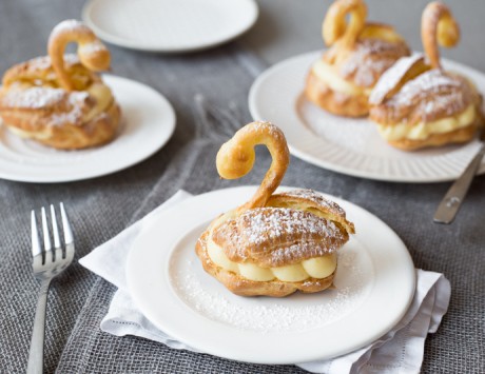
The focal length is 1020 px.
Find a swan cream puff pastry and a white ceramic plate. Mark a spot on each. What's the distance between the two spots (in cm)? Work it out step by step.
Swan cream puff pastry: at (271, 228), depth ≈ 59.5 cm
White ceramic plate: at (267, 317), depth ≈ 59.0 cm
Gap in the image plane ≈ 5.2 cm
Depth gap = 59.5 - 59.0 = 0.5 cm
Straight-line distance = √(gap in the image plane² + depth gap²) = √(5.2² + 0.5²) = 5.2 cm
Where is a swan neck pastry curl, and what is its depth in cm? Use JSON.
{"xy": [246, 156], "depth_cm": 59.3}
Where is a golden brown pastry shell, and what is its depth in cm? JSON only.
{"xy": [439, 139], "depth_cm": 78.5}
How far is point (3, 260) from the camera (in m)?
0.67
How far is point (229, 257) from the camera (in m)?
0.59
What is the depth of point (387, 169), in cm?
76.2
